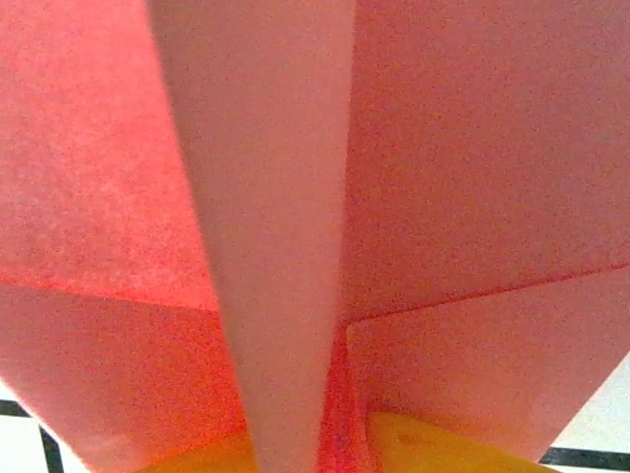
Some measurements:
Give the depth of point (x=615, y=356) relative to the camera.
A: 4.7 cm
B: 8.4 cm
B: 8.4 cm
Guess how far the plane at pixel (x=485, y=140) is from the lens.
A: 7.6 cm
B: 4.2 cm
A: 7.6 cm
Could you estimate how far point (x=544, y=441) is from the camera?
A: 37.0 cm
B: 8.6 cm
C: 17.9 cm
B: 8.6 cm
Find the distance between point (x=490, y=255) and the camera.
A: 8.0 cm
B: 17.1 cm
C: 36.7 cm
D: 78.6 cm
A: 8.0 cm
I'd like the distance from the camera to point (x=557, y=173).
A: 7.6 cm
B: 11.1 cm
A: 7.6 cm
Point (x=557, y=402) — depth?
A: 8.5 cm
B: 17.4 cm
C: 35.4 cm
A: 8.5 cm
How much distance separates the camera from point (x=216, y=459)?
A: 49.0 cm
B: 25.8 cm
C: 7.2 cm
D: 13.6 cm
C: 7.2 cm
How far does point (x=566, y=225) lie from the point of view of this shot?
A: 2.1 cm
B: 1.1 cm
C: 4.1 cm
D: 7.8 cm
D: 7.8 cm
